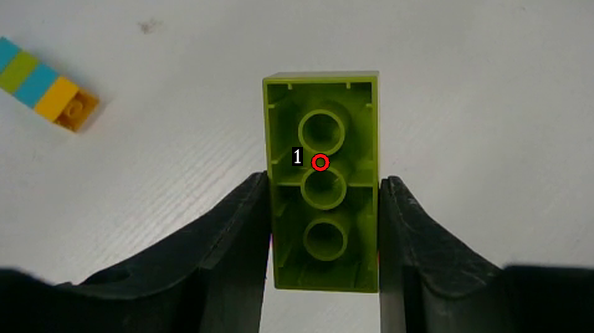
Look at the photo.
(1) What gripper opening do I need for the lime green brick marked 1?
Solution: 30 mm.
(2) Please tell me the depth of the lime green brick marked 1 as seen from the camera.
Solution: 140 mm.
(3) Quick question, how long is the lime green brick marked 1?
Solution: 62 mm.
